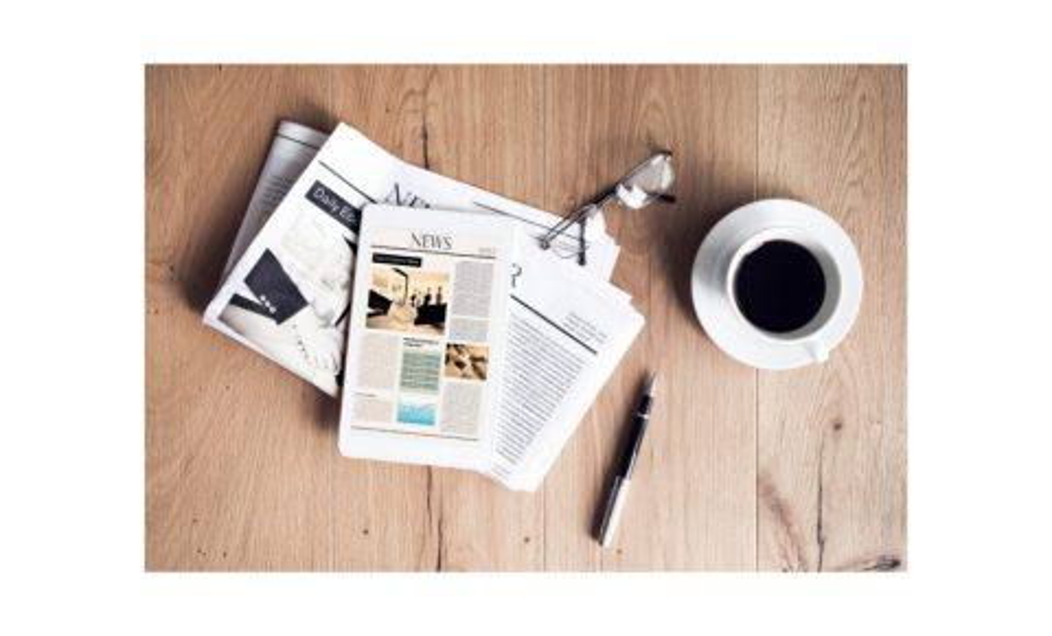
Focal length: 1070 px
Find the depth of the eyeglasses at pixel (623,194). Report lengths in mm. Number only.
866
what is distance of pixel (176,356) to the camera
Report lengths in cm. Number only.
88.8
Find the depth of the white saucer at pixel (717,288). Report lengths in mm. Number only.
835
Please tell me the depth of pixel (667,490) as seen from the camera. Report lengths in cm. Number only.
88.2
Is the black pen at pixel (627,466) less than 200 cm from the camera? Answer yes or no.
Yes.
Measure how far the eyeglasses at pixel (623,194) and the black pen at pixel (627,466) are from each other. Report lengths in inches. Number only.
8.7
